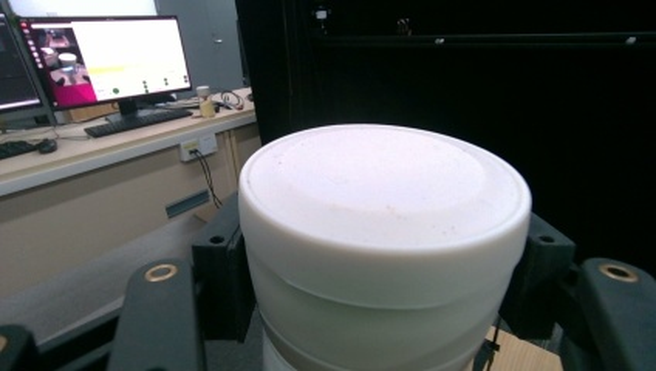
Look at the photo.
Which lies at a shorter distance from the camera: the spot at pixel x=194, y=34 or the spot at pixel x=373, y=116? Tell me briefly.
Pretty sure it's the spot at pixel x=373, y=116.
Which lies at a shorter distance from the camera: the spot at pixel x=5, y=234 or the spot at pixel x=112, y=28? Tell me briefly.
Pretty sure it's the spot at pixel x=5, y=234.
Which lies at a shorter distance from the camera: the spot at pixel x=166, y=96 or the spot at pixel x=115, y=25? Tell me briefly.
Pretty sure it's the spot at pixel x=115, y=25.
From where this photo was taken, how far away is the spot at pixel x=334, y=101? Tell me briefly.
Roughly 4.8 feet from the viewpoint.
